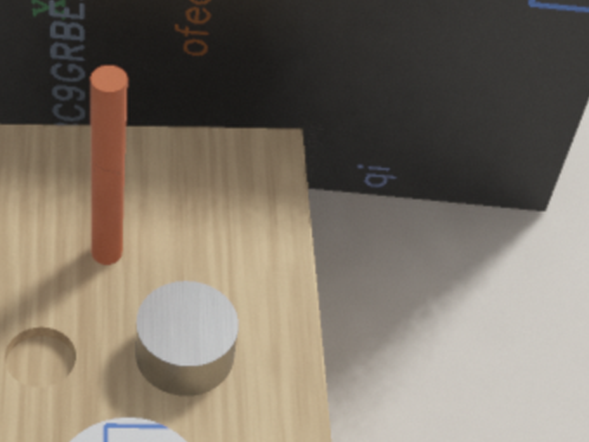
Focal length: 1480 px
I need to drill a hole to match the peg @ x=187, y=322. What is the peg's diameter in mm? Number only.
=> 18
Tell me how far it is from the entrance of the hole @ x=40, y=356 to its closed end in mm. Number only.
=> 3
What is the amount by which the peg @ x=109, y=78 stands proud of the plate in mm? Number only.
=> 47
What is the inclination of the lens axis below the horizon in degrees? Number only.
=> 51
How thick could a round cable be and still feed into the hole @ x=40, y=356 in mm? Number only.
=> 13
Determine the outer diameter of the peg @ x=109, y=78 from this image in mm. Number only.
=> 6
